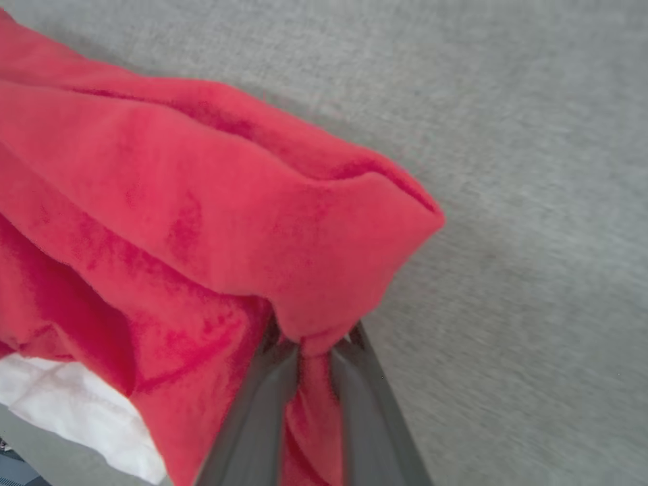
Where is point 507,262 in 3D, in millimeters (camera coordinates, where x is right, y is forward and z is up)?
(58, 108, -6)

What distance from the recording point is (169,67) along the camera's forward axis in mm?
127

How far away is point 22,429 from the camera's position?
0.17m

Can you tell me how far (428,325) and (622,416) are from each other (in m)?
0.07

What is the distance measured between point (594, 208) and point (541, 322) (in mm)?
39

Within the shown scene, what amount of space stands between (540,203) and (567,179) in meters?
0.01

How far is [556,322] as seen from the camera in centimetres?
10.7

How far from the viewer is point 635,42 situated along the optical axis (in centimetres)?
10.4

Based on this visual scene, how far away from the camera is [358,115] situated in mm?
115

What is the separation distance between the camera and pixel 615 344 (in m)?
0.10

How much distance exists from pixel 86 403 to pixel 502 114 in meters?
0.19

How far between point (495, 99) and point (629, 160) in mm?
44

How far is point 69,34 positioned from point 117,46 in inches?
1.11

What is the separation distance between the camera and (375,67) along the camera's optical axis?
11.4cm

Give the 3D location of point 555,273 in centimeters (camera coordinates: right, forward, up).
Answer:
(7.2, 10.7, -0.9)

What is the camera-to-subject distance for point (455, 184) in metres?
0.11

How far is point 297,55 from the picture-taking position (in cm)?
11.9

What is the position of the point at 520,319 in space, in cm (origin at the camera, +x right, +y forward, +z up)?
(6.2, 10.8, -2.4)
